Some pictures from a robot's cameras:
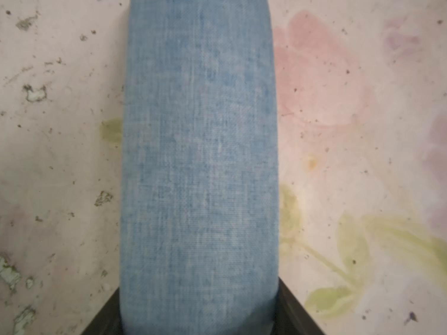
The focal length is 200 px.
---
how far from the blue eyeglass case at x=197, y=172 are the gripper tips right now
2.3 inches

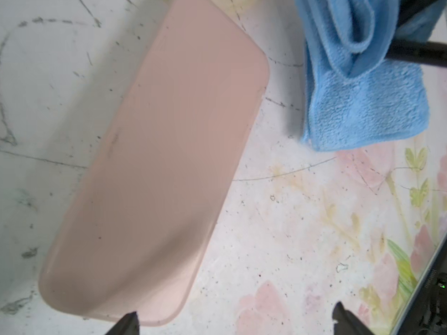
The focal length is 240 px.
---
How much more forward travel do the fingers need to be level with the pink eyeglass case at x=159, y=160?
2.0 inches

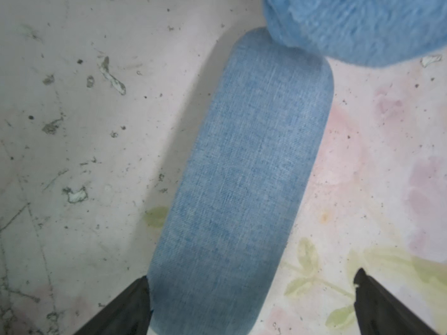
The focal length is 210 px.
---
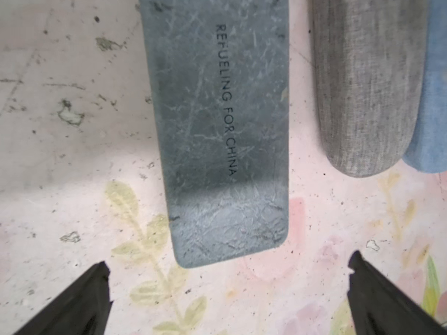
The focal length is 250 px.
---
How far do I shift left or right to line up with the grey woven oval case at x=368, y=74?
Right 2.9 inches

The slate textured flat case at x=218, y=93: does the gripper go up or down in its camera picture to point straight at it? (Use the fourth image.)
Up

